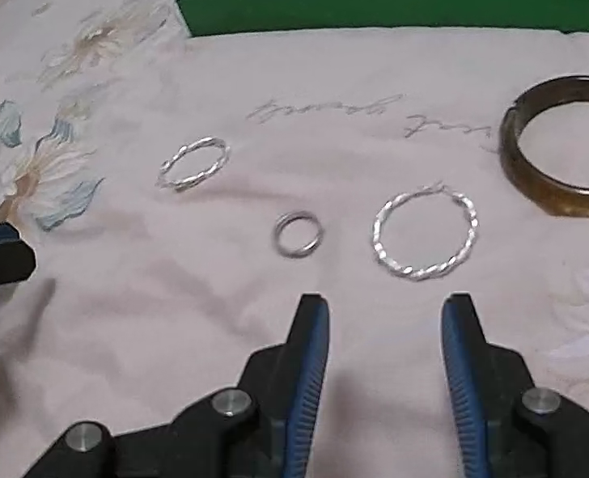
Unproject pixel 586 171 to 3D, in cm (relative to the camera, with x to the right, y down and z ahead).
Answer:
(10.9, -2.3, 16.2)

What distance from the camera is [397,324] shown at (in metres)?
0.16

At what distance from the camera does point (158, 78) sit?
324mm

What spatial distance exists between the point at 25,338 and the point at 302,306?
170mm

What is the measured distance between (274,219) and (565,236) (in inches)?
4.46

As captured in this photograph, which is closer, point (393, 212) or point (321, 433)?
point (321, 433)

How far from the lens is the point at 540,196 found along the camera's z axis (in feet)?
0.53

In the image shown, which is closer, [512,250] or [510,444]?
[510,444]

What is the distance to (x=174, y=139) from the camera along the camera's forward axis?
0.880ft

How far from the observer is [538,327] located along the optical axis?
137 mm

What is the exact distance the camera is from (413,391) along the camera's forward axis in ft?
0.47

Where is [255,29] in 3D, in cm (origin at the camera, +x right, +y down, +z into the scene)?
(-3.1, -14.2, 32.2)

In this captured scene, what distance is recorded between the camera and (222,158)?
0.789 feet

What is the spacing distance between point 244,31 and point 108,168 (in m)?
0.14

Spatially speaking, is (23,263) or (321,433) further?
(23,263)

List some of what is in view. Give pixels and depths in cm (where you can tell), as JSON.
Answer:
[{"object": "small silver ring", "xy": [298, 234]}, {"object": "twisted silver bracelet", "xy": [427, 243]}, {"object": "green tray", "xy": [393, 12], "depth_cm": 26.2}]

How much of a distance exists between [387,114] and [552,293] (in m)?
0.12

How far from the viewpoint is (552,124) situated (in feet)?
0.60
